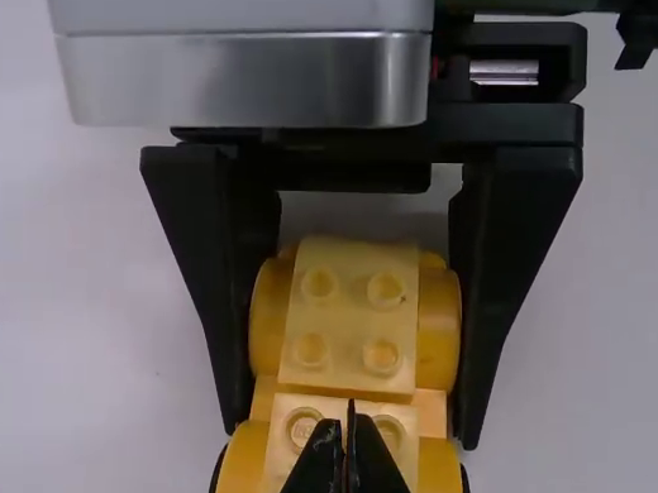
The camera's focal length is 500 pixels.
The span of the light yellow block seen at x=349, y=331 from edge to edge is 1.2in.
